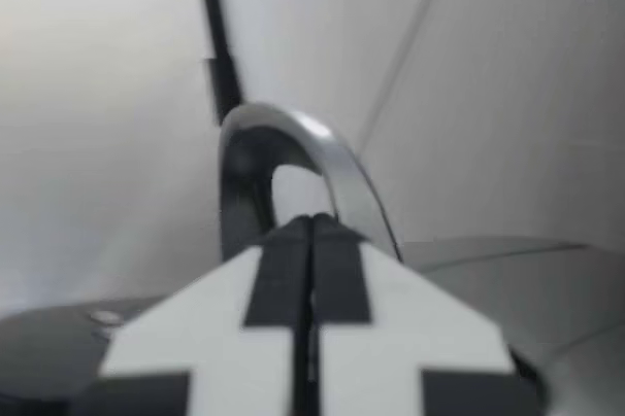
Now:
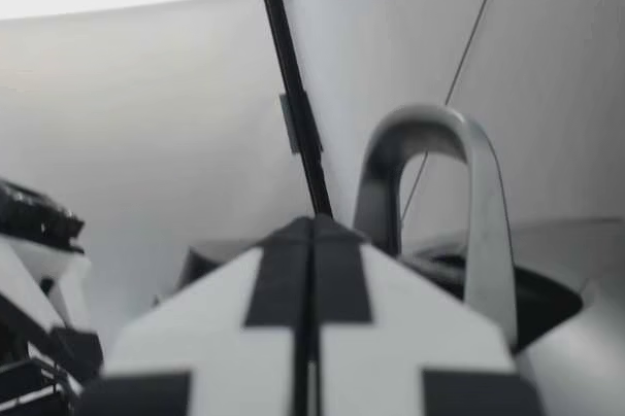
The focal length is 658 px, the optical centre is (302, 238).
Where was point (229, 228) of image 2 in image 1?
[144, 204]
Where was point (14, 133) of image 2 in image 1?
out of view
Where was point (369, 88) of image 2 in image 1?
[304, 57]
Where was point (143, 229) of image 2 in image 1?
[44, 201]
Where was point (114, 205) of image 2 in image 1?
[10, 173]
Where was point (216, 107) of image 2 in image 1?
[131, 67]
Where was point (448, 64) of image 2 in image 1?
[395, 37]
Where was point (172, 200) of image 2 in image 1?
[79, 170]
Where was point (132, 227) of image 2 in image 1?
[31, 199]
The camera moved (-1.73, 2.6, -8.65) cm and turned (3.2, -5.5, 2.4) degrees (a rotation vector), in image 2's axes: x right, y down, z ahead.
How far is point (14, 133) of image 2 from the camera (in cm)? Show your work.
Match in image 1: out of view, so can't triangulate
Estimated depth ≈ 88.3 cm
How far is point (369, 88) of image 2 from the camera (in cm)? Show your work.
Match in image 1: (304, 57)
Lens distortion: small
Corrected for the turn = (304, 57) rotated by (-3.2, 5.5, -2.4) degrees = (360, 94)
Shift in x = 360 - 369 = -9 px, too small to triangulate
Estimated depth ≈ 68.9 cm
